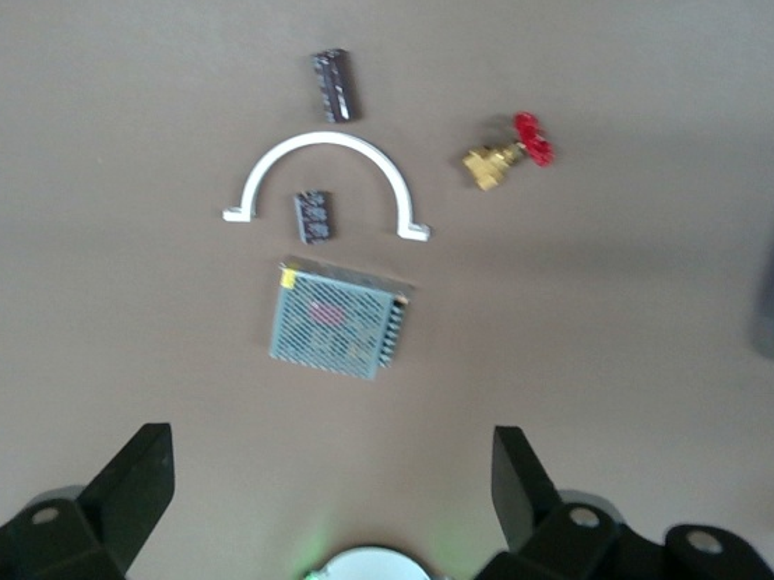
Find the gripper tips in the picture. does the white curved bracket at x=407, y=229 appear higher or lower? Higher.
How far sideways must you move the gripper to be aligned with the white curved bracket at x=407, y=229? Right by 4.9 cm.
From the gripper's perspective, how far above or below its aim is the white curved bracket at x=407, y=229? Up by 5.1 cm.
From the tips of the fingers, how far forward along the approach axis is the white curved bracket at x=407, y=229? 35.9 cm.
